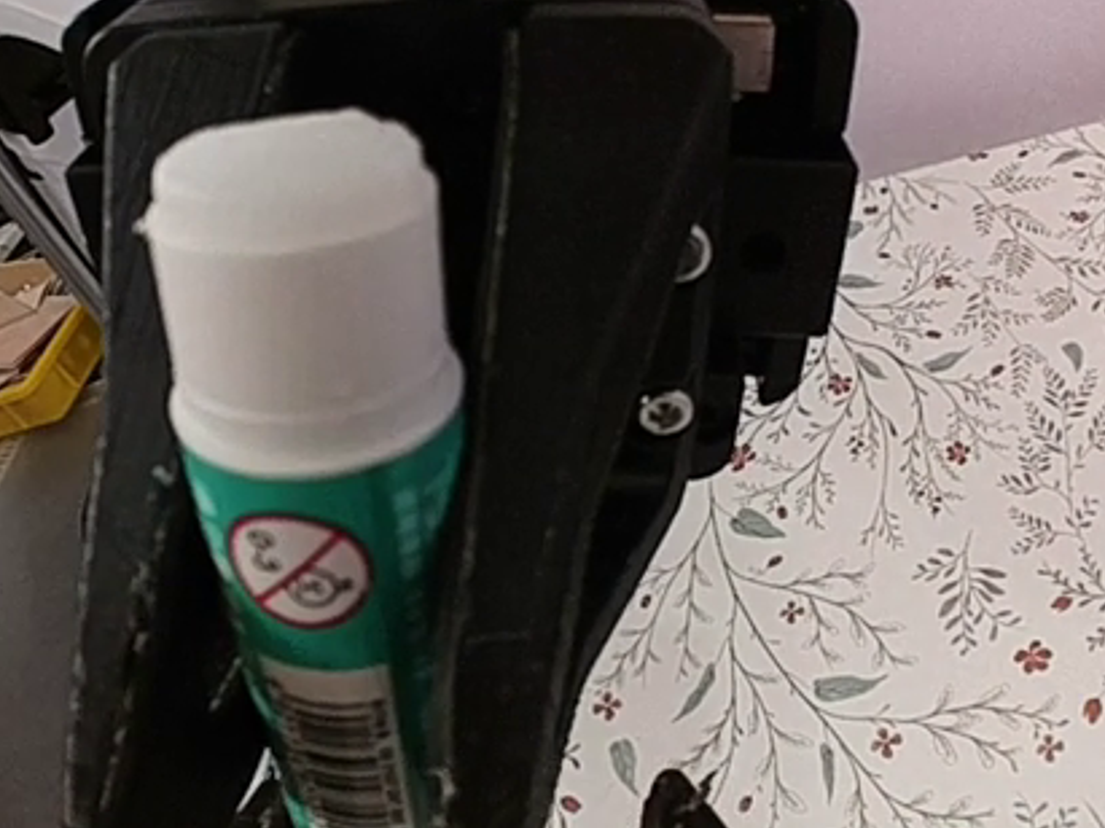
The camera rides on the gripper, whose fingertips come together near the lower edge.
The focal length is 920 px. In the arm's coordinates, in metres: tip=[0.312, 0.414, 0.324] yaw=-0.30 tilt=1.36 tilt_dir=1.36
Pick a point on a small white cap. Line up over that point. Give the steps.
Small white cap: at (289, 227)
Spot straight below the gripper: (469, 813)
Gap right in the picture ≈ 0.020 m (measured parallel to the ground, though from here the point appears left of the landing spot)
Gap up in the picture ≈ 0.002 m
Picture right, in the arm's axes = (cos(yaw), sin(yaw)) = (cos(-0.30), sin(-0.30)) = (0.955, -0.296)
Picture up, in the arm's axes = (-sin(yaw), cos(yaw)) = (0.296, 0.955)
Move = gap right × picture right + gap up × picture up = 0.020 × (0.955, -0.296) + 0.002 × (0.296, 0.955) = (0.020, -0.004) m
Goal = tip + move = (0.312, 0.414) + (0.020, -0.004) = (0.332, 0.410) m
Length of the move = √(0.020² + (-0.004)²) = 0.02040 m
Lined up before the move (within 0.02 m)? 0.02040 ≥ 0.02, so no
